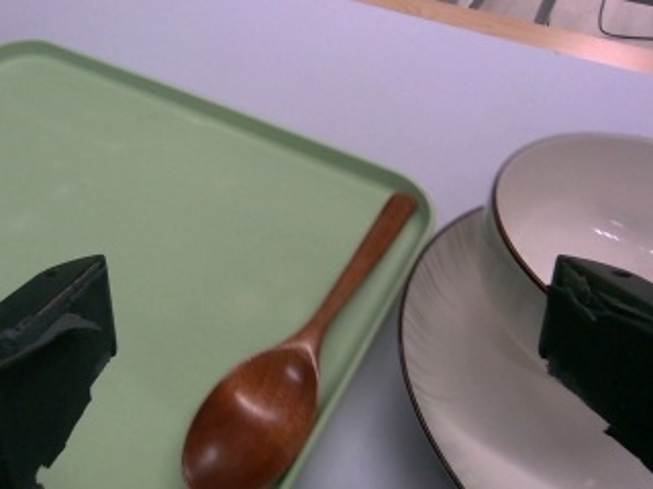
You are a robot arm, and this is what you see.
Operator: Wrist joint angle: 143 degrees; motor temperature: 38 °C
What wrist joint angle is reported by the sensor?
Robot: 143 degrees
Operator: the depth at the spoon @ 294,371? Roughly is fine.
Robot: 7 inches
Operator: Estimate the camera's range to the spot at 523,225. Roughly is fine.
Robot: 8 inches
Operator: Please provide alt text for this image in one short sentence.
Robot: A wooden spoon rests on a green tray beside a pale bowl and plate.
Operator: Which one is closer up, the spot at 207,127 or the spot at 639,300?
Robot: The spot at 639,300
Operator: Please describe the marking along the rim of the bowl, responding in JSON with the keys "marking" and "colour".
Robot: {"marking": "thin line along the rim", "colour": "dark brown"}
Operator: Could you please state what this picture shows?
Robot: The picture shows a tabletop with a brown wooden spoon on a green tray, a pale bowl on a plate to the right, and dark gripper fingers at both sides of the frame.
